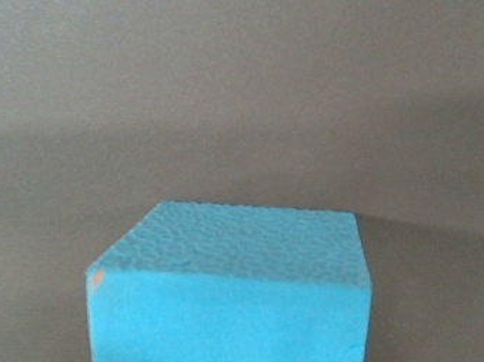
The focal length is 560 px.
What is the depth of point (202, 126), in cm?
16.0
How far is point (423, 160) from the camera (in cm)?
15.7
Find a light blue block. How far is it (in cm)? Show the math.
Pixel: (229, 312)
Edge pixels: (92, 357), (363, 357)
Size in the image = 363 - 92 = 271 px
Physical size ≈ 5.5 cm
Distance = focal length * physical size / size in the image = 560 * 5.5 / 271 = 11.4 cm
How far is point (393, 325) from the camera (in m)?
0.172
